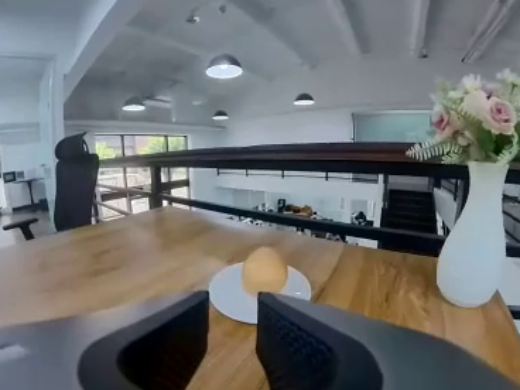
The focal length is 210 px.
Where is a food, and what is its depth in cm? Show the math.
Position in the image: (263, 269)
Edges: (243, 271), (287, 271)
Apparent size = 287 − 243 = 44 px
Actual size ≈ 6.1 cm
Distance from the camera = focal length × actual size / apparent size = 210 × 6.1 / 44 = 29.1 cm
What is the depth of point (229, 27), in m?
3.500
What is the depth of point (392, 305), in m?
0.242
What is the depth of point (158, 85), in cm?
566.2
